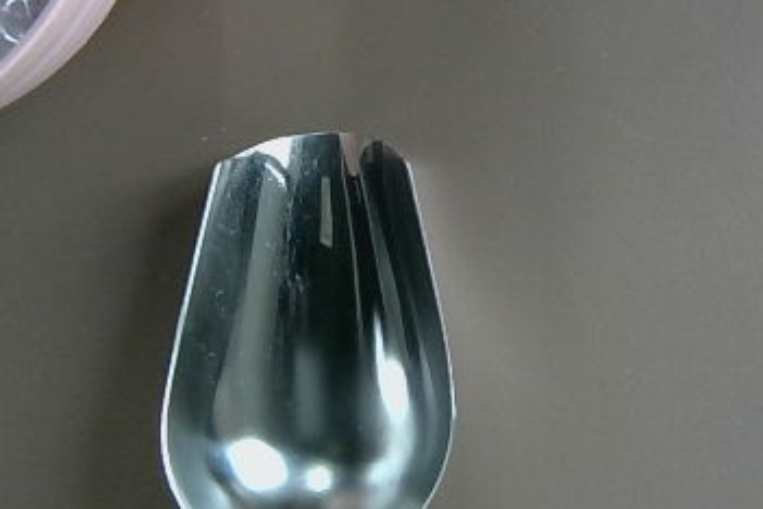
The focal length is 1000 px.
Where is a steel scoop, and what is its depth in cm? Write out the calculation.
Location: (311, 344)
Edges: (165, 390), (453, 435)
Size in pixels = sqrt((453 - 165)^2 + (435 - 390)^2) = 291 px
Actual size ≈ 9.9 cm
Distance from the camera = focal length * actual size / size in pixels = 1000 * 9.9 / 291 = 34.0 cm
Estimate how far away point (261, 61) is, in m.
0.377
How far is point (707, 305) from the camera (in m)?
0.362
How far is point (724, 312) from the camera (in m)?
0.361
